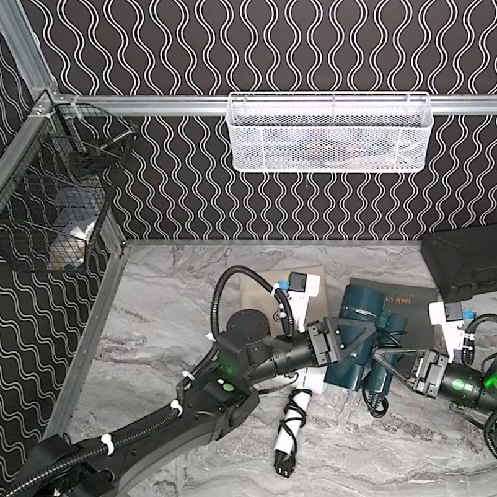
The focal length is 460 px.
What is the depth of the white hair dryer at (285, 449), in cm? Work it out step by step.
Opposite edges: (281, 476), (289, 422)
Actual size: about 9.5 cm
Apparent size = sqrt((289 - 281)^2 + (476 - 422)^2) = 55 px
Distance from the camera = focal length * actual size / apparent size = 460 * 9.5 / 55 = 79.5 cm
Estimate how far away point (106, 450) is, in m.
0.463
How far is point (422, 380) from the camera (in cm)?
64.4
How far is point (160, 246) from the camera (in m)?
1.236
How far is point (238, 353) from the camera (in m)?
0.583
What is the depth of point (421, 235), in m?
1.251
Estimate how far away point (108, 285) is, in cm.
119.9
